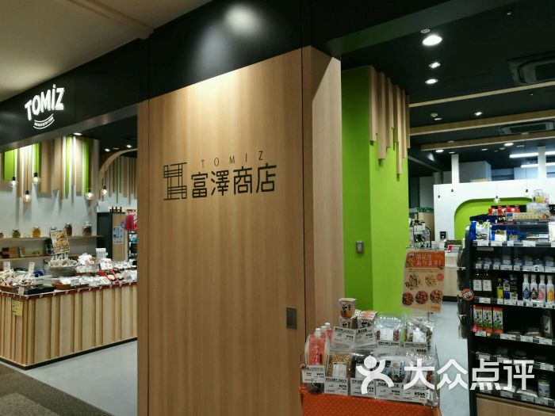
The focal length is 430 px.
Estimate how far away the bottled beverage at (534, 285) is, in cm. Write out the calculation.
Edge pixels: (534, 274), (534, 299)
True span ~ 17.5 cm
Apparent span = 299 - 274 = 25 px
Depth = focal length * true span / apparent span = 430 * 17.5 / 25 = 301.0 cm
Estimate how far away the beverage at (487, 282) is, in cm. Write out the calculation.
Edge pixels: (486, 270), (487, 295)
True span ~ 18.5 cm
Apparent span = sqrt((487 - 486)**2 + (295 - 270)**2) = 25 px
Depth = focal length * true span / apparent span = 430 * 18.5 / 25 = 318.2 cm
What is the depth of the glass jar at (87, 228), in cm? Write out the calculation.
Edge pixels: (87, 221), (87, 235)
True span ~ 23.1 cm
Apparent span = 235 - 221 = 14 px
Depth = focal length * true span / apparent span = 430 * 23.1 / 14 = 709.5 cm
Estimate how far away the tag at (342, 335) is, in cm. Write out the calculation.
Edge pixels: (332, 334), (355, 338)
True span ~ 11.3 cm
Apparent span = sqrt((355 - 332)**2 + (338 - 334)**2) = 23 px
Depth = focal length * true span / apparent span = 430 * 11.3 / 23 = 211.3 cm
